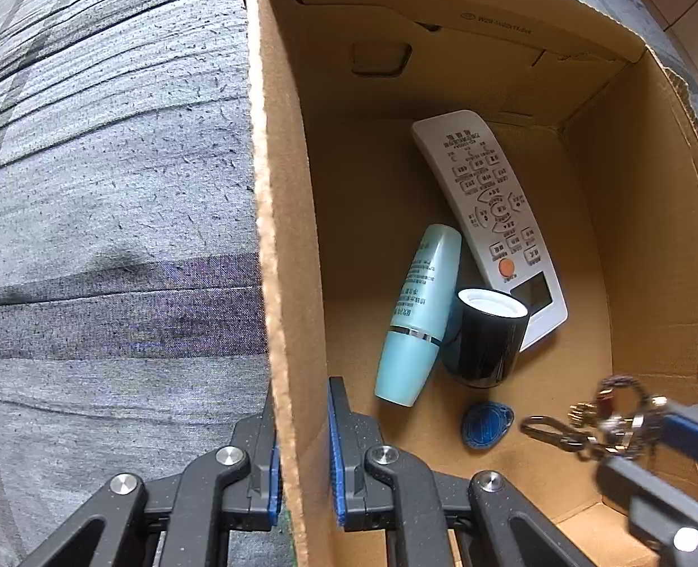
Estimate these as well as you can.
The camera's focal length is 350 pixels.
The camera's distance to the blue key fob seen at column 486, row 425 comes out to 7 inches.
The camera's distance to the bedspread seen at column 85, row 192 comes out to 7 inches.
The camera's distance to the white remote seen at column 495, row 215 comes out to 7 inches.
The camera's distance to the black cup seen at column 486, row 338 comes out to 5 inches.
